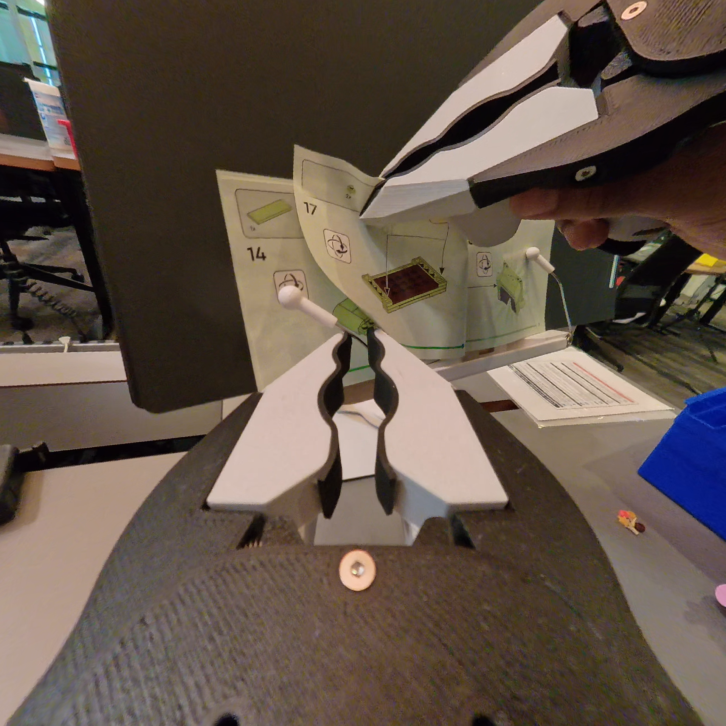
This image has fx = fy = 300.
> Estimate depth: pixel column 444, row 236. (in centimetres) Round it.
About 18 cm.
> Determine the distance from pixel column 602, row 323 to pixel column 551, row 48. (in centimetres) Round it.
Somewhere around 283 cm.
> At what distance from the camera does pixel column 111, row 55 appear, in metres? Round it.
Depth: 0.10 m.
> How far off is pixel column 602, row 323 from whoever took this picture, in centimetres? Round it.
It's 232 cm away.
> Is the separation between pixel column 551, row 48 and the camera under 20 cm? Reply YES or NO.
YES
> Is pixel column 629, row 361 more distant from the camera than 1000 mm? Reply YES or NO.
YES
